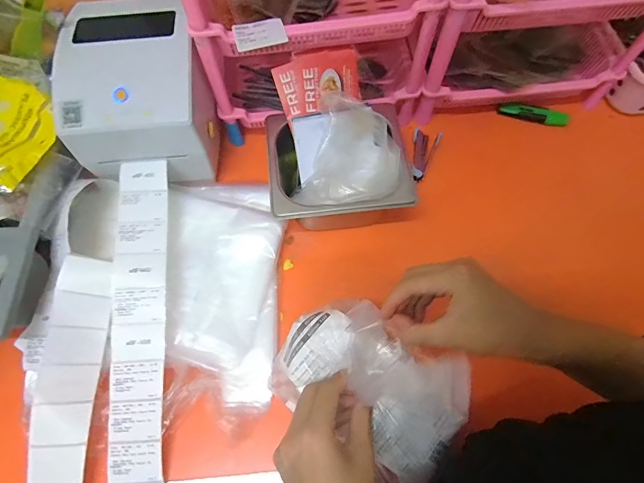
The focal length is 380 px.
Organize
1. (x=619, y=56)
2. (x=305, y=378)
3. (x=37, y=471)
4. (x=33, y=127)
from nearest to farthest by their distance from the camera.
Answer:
1. (x=305, y=378)
2. (x=37, y=471)
3. (x=33, y=127)
4. (x=619, y=56)

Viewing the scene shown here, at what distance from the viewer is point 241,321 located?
0.461 meters

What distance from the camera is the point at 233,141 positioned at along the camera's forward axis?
60.0 centimetres

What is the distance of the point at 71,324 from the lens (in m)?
0.434

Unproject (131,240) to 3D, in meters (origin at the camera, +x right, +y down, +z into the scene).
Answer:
(-0.237, -0.001, 0.458)

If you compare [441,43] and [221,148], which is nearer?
[441,43]

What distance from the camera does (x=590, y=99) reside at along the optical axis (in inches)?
24.95

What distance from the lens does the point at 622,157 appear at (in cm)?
66.0

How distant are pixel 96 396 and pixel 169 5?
485 millimetres

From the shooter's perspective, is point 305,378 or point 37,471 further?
point 37,471

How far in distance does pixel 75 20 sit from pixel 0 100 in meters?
0.140

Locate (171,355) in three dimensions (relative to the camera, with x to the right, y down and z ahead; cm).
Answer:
(-17.9, 13.6, 43.9)

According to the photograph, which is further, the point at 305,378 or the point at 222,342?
the point at 222,342

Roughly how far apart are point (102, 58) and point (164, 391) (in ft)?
1.298

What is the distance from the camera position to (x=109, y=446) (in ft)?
1.347

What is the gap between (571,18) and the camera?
46.9 centimetres

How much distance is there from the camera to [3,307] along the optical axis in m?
0.402

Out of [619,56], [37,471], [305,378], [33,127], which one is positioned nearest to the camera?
[305,378]

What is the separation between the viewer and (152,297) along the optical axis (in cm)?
44.5

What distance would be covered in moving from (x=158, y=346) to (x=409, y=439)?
29.4cm

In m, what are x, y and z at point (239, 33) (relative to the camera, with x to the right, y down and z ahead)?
(-0.095, -0.238, 0.426)

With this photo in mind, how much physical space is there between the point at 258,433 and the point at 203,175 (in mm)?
348

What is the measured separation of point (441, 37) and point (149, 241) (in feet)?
1.471
